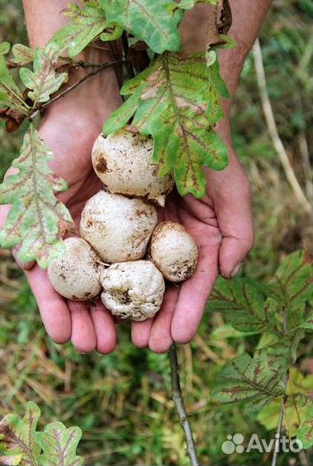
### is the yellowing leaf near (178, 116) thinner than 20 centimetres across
yes

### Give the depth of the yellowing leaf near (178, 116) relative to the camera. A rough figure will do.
67 centimetres

